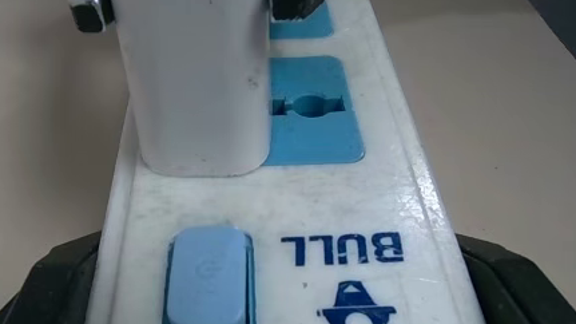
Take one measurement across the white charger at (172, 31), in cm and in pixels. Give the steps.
Actual size ≈ 2.1 cm
Edges: (116, 31), (267, 31)
Apparent size = 267 − 116 = 151 px
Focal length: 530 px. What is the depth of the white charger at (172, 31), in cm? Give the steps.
Distance from the camera = focal length × actual size / apparent size = 530 × 2.1 / 151 = 7.4 cm
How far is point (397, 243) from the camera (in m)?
0.080
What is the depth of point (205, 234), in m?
0.080
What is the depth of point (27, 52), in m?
0.175
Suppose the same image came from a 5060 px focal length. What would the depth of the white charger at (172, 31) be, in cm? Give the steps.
Distance from the camera = focal length × actual size / apparent size = 5060 × 2.1 / 151 = 70.4 cm
